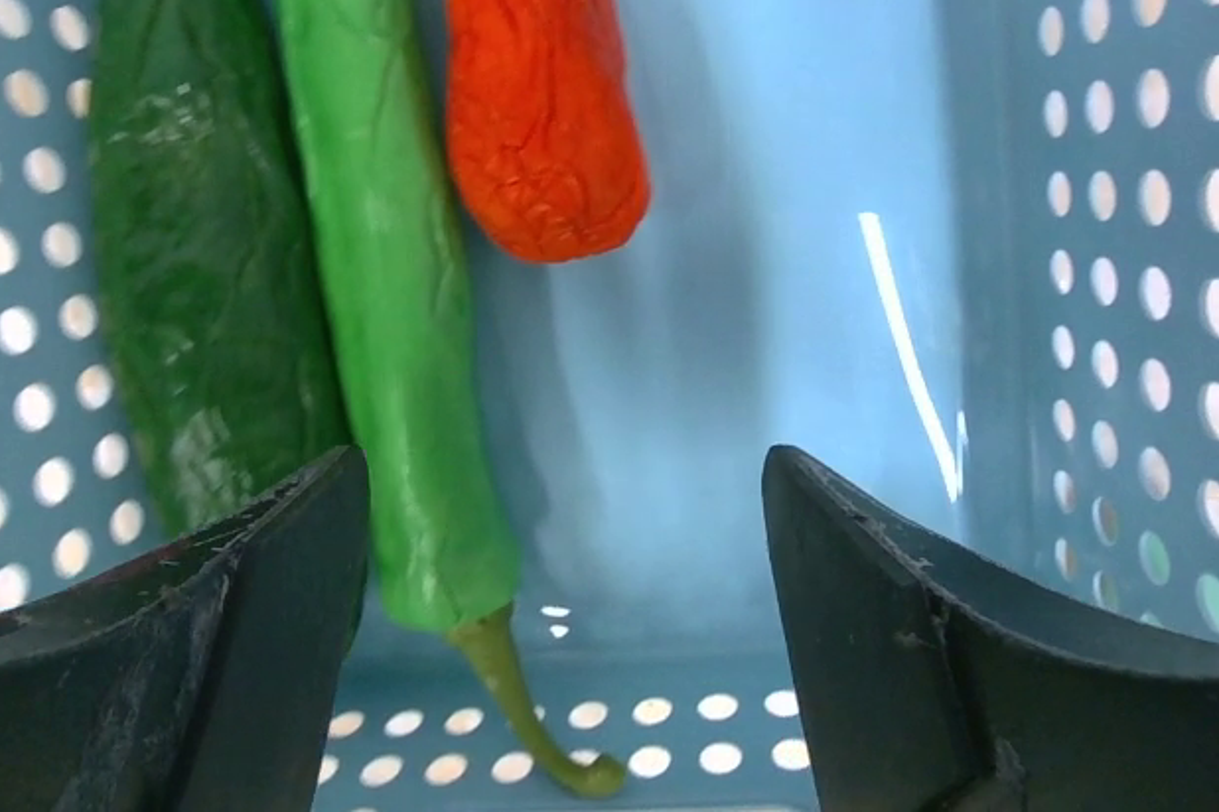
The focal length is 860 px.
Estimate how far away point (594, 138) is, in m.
0.16
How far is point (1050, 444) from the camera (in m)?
0.18
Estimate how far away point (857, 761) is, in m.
0.10
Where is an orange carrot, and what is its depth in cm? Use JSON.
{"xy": [543, 136], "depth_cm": 15.8}
